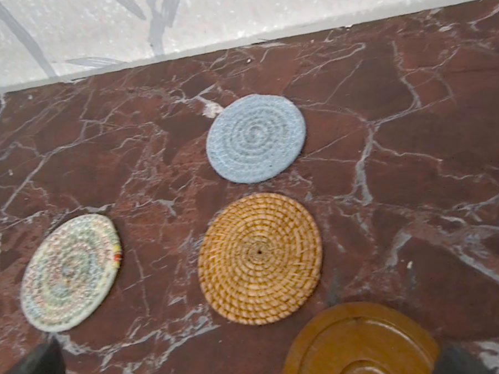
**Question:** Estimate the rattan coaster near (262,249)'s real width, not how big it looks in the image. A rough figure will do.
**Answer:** approximately 103 mm

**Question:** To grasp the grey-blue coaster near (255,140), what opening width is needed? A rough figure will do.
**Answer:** approximately 103 mm

